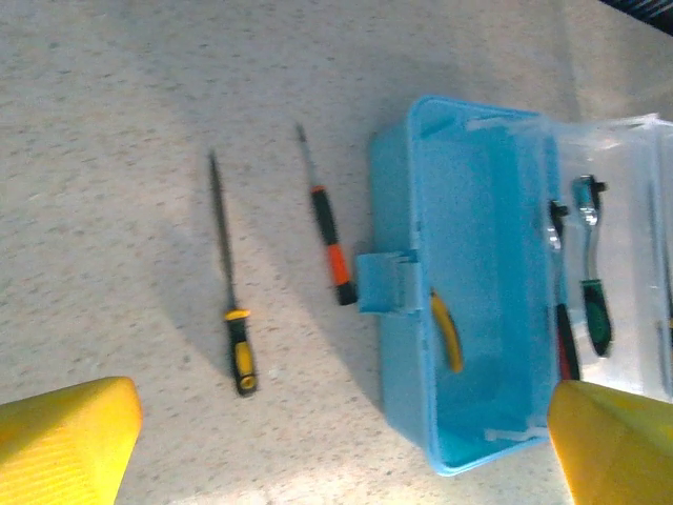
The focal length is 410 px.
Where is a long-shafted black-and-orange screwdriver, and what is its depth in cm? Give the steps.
Position in the image: (347, 297)
Opposite edges: (297, 124), (348, 303)
Size in pixels = √((348 - 297)² + (303 - 124)²) = 186 px
Actual size ≈ 14.6 cm
Depth = focal length · actual size / size in pixels = 410 · 14.6 / 186 = 32.2 cm
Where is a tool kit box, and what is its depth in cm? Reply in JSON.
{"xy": [468, 176], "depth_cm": 39.1}
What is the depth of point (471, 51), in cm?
40.6
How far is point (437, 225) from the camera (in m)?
0.372
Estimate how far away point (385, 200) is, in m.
0.323
